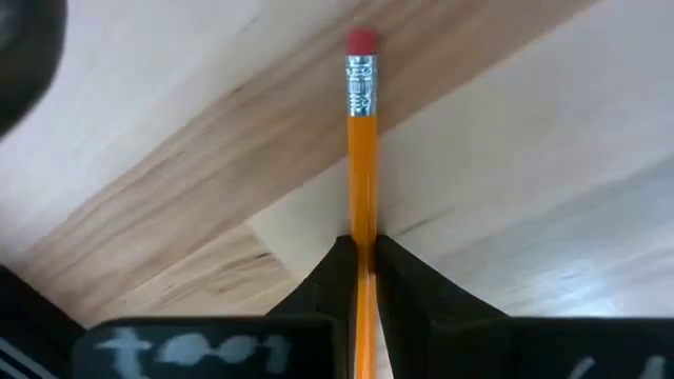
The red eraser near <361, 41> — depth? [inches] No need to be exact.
Depth: 3 inches.
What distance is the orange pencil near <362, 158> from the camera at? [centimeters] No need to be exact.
I'd say 9 centimeters.
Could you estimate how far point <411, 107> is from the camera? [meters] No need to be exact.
Approximately 0.08 meters.
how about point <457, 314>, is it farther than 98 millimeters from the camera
No.
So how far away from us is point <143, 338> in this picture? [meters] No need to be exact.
0.04 meters, roughly.
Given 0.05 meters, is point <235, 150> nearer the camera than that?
No.
